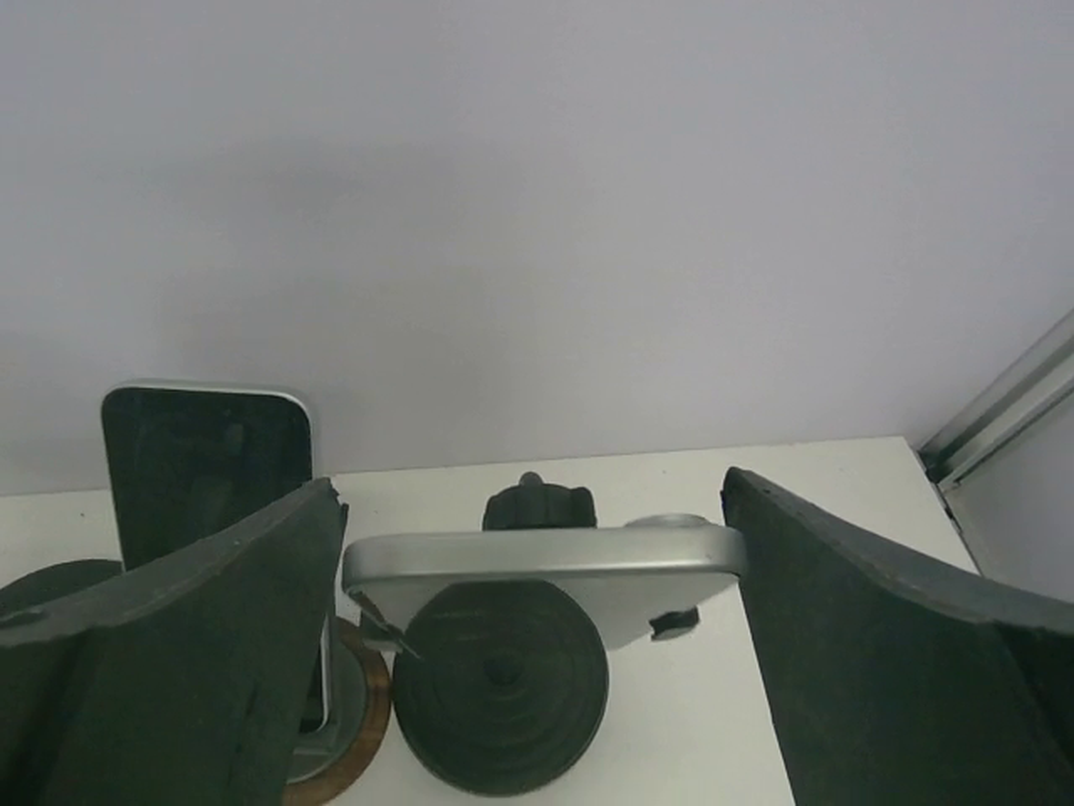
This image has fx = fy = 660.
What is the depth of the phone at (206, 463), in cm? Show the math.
Actual span ≈ 6.8 cm
Endpoints: (111, 478), (310, 448)
Apparent span = sqrt((310 - 111)^2 + (478 - 448)^2) = 201 px
Distance = focal length * actual span / apparent span = 660 * 6.8 / 201 = 22.3 cm
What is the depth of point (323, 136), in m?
0.233
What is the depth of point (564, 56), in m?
0.221
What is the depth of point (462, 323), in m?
0.318
